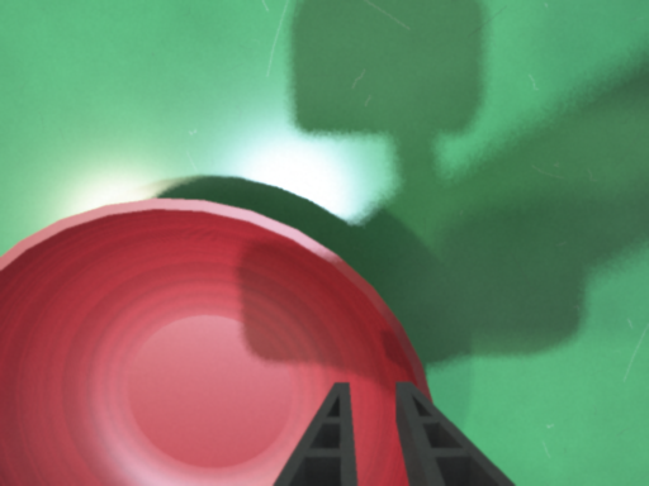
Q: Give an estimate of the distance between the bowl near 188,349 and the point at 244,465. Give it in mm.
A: 53 mm
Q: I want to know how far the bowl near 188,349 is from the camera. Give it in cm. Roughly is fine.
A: 20 cm
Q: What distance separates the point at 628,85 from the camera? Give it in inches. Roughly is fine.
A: 7 in
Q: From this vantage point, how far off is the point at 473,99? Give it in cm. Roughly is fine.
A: 18 cm
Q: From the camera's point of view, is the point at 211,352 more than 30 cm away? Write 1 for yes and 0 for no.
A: 0
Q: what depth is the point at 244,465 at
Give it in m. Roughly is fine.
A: 0.21 m
